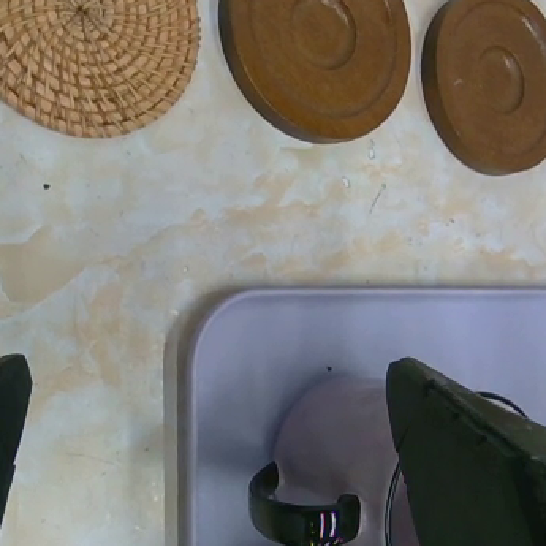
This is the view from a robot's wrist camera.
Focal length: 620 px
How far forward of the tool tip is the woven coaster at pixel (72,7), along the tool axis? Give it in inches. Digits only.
6.7
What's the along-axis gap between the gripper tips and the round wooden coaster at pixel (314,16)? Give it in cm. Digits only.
21.7
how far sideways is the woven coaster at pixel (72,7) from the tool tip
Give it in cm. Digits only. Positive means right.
-5.7
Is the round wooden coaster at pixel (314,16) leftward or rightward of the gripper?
right
